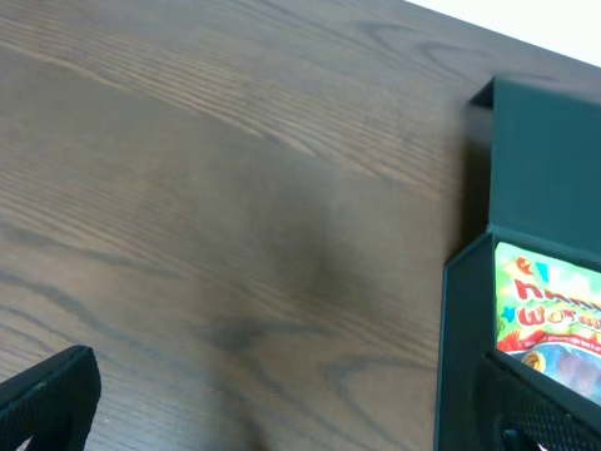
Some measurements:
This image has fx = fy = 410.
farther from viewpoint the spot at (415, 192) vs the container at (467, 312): The spot at (415, 192)
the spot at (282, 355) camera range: 0.341 metres
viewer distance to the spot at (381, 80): 0.524 metres
